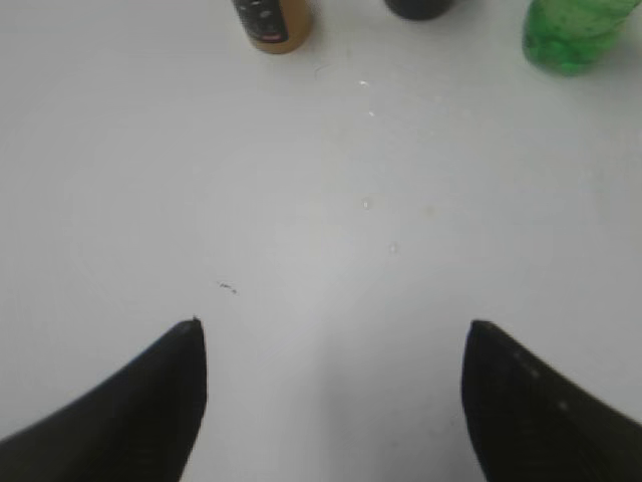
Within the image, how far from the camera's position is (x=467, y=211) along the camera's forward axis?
1.120 ft

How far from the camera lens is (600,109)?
0.350 metres

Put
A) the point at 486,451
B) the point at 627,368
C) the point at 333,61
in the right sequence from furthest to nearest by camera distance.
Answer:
1. the point at 333,61
2. the point at 627,368
3. the point at 486,451

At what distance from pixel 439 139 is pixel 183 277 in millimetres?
208

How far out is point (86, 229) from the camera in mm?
363

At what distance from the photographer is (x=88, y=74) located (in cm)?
39.3

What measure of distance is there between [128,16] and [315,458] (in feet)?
1.190

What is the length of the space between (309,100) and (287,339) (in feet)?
0.578

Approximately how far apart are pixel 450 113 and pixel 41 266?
0.317 metres

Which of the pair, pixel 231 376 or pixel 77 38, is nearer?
pixel 231 376

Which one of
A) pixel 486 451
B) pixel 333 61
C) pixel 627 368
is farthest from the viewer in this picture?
pixel 333 61

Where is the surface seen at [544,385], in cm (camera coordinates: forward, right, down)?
(8.8, 3.9, 2.8)

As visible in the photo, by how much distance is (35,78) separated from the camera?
39.6cm

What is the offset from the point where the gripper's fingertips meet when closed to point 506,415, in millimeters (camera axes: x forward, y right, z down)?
(-25, 33, 4)

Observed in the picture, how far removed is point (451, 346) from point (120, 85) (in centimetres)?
31.4

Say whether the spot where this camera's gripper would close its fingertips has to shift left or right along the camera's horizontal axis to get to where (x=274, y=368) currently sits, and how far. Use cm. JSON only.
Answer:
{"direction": "left", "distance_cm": 3.5}

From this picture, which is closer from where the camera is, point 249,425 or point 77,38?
point 249,425

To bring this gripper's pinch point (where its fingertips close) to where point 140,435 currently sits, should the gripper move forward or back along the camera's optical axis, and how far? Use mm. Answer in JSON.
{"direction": "back", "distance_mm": 36}

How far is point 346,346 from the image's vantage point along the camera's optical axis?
1.076 feet

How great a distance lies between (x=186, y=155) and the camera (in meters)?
0.371

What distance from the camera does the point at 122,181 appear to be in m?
0.370

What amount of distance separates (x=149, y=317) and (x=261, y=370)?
87 millimetres

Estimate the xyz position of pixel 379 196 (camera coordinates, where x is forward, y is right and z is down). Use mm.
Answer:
(350, 40, -22)

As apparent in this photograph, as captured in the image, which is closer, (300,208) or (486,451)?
(486,451)

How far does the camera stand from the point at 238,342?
0.335 meters

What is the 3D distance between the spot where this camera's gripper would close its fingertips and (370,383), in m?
0.215

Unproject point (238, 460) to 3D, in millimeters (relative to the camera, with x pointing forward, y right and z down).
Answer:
(318, -55, 150)
